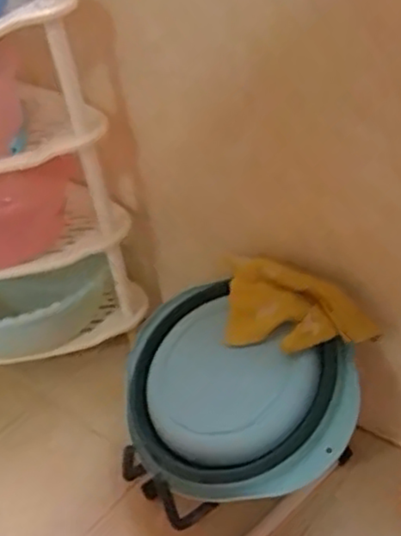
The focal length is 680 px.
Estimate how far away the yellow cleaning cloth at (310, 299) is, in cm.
104.0
